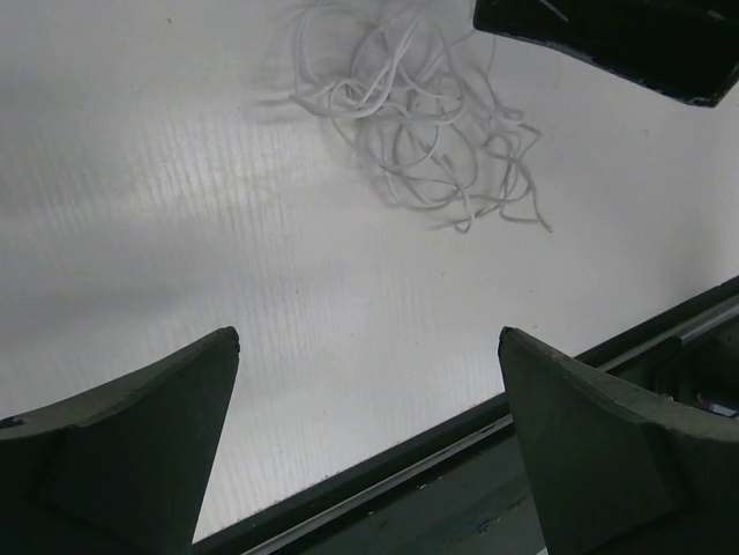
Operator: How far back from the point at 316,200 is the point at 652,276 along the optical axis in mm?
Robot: 186
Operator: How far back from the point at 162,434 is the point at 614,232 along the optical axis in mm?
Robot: 265
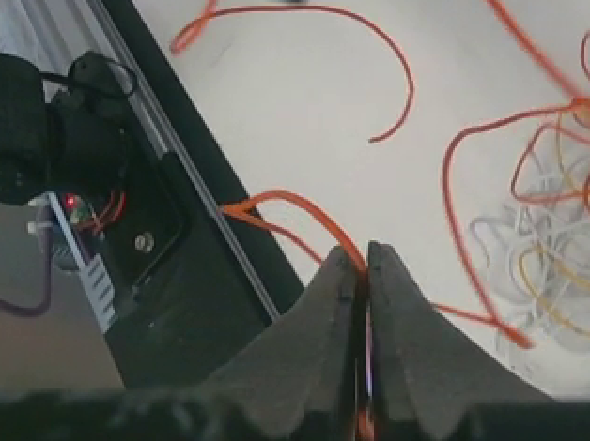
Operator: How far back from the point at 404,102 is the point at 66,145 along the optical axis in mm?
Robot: 90
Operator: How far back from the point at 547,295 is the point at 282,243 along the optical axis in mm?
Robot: 113
